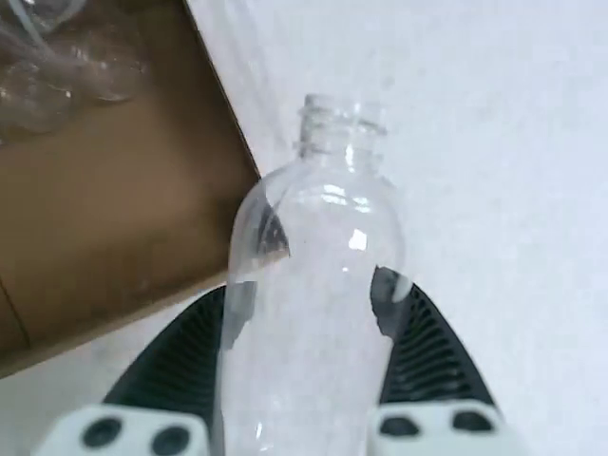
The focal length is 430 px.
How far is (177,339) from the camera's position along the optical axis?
98 millimetres

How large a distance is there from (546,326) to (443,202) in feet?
0.311

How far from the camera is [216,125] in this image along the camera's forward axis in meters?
0.236

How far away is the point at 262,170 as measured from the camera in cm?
23.8

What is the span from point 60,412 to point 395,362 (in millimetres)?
227

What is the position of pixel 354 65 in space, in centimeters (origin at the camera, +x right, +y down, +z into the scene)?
(3.1, -8.7, 23.6)

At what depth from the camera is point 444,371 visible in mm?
89

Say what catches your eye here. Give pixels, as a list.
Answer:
- uncapped bottle [323, 190]

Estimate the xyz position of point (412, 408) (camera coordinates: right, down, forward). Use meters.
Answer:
(0.020, 0.032, 0.076)

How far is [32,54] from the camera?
0.228 m

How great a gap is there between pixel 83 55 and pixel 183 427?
220mm

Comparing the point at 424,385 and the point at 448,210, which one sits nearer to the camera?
the point at 424,385

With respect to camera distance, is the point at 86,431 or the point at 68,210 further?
the point at 68,210

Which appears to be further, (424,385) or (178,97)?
(178,97)

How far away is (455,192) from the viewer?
0.243 m

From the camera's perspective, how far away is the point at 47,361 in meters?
0.240

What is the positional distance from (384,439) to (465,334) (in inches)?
7.78

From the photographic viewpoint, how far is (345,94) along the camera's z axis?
237mm
